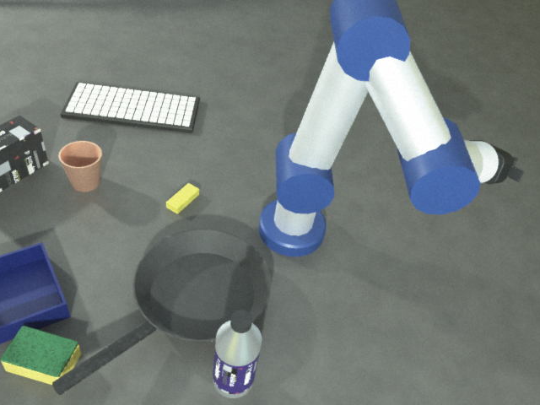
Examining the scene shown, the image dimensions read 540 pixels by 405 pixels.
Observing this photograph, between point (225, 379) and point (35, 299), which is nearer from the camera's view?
point (225, 379)

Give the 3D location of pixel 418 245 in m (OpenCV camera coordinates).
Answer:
(0.314, 0.092, 1.138)

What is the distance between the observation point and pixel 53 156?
1.199 m

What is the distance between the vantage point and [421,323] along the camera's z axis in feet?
3.302

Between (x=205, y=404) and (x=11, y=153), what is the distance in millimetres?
618

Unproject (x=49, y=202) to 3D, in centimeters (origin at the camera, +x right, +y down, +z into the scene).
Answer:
(-43.9, -0.1, 111.0)

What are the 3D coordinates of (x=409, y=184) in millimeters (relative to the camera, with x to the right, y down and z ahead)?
(208, -27, 801)

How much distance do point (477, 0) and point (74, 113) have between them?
1.543 metres

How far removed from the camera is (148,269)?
993mm

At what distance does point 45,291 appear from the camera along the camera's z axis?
0.967 meters

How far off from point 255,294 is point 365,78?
0.444 m

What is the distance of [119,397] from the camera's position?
856mm

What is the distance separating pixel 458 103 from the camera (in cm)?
152.7

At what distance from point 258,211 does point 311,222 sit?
13.8 cm

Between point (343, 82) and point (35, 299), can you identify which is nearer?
point (343, 82)

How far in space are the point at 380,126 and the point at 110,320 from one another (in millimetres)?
831

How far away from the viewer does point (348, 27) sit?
733 mm

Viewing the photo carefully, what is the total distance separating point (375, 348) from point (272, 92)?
0.765m

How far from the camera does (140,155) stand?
4.039 feet

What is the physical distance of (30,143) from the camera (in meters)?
1.114
